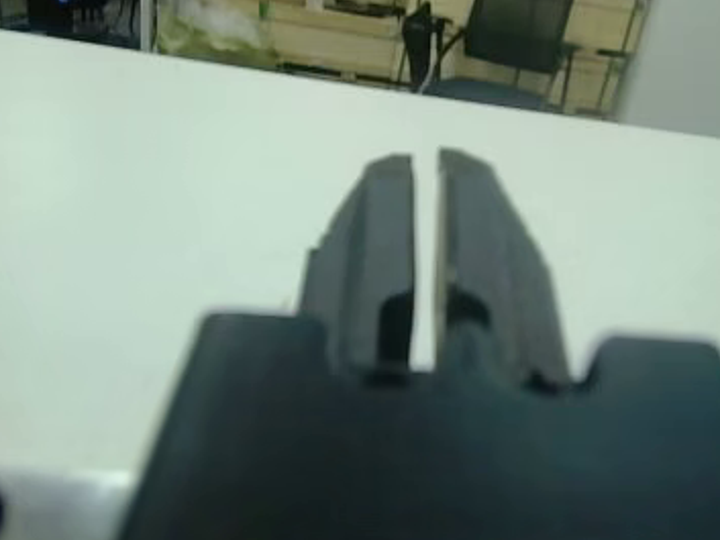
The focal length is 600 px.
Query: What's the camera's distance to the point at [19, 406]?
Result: 20.5cm
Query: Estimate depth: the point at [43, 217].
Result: 32.3cm
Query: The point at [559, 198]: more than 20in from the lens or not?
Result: No
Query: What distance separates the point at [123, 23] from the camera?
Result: 344.1cm
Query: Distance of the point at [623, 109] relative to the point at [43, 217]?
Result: 282.1cm
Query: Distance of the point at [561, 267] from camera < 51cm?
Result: Yes
